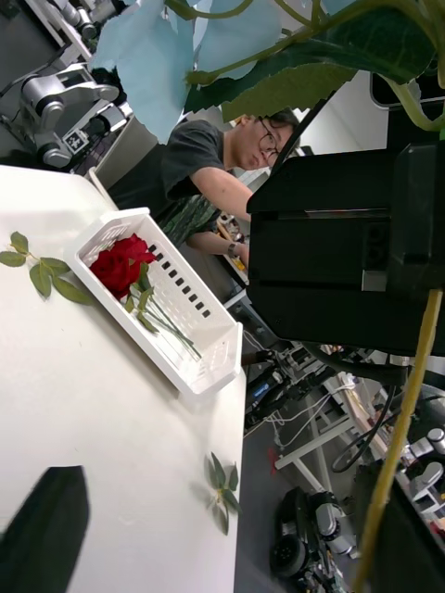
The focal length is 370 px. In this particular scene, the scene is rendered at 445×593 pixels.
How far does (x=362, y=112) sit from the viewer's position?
4.72 m

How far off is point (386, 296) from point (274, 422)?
3291mm

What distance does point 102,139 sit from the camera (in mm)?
1986

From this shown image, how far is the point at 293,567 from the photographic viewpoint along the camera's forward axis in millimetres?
1851

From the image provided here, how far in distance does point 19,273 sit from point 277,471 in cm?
262.5

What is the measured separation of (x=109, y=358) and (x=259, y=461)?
227.2 centimetres

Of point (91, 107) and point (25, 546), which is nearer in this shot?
point (25, 546)

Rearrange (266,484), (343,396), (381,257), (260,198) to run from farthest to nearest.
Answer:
(343,396)
(266,484)
(260,198)
(381,257)

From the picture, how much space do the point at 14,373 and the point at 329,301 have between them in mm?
402

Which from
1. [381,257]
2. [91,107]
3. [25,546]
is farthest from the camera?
[91,107]

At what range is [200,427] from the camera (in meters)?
0.68

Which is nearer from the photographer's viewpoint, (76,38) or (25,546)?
(25,546)

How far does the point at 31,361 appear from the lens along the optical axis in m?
0.44

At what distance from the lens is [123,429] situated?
0.50 m

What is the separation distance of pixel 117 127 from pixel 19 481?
1.87 meters

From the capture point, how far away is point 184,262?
857mm

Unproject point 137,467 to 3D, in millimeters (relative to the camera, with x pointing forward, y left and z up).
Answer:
(479, 110, -227)

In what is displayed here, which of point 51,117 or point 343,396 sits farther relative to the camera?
point 343,396

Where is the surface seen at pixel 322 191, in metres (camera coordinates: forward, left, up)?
(0.122, -0.034, 0.035)

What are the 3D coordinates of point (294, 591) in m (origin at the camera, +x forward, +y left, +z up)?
(1.904, -0.391, -1.567)

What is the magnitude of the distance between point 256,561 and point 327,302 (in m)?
2.16

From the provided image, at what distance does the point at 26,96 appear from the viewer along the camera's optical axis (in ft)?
5.60

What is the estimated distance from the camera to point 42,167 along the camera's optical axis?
6.910 ft
